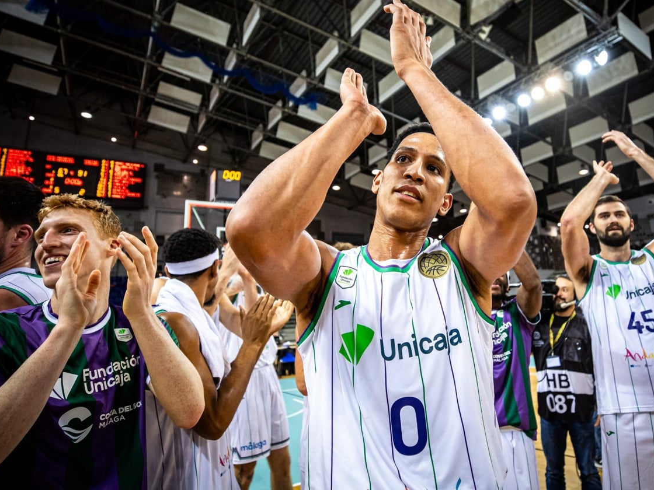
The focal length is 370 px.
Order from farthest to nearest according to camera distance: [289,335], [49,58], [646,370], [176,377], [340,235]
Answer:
[340,235]
[289,335]
[49,58]
[646,370]
[176,377]

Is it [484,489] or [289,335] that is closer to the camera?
[484,489]

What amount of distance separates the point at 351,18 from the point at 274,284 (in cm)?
741

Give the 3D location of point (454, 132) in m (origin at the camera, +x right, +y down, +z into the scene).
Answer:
(0.39, -0.35, 1.13)

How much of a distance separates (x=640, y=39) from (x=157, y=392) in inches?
362

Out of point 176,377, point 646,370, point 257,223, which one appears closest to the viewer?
point 257,223

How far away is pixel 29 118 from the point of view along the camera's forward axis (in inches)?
489

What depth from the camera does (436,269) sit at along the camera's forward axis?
1.31m

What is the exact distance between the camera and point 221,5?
879 cm

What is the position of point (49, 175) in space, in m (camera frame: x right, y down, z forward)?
(-8.14, -2.03, 11.06)

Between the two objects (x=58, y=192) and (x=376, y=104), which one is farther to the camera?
(x=58, y=192)

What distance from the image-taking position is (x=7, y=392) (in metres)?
1.13

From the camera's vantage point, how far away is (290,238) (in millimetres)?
1106

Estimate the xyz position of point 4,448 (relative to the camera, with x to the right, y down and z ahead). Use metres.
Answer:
(-0.94, 0.59, 1.10)

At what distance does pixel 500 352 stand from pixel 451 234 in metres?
1.90

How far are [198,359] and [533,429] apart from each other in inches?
93.8

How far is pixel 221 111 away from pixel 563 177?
11.8m

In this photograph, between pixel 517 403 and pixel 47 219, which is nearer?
pixel 47 219

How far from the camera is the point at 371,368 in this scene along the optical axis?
3.97ft

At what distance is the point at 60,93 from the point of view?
40.8 feet

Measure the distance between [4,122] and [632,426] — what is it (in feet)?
54.6

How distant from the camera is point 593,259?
2967 mm

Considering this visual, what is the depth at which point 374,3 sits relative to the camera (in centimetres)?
647
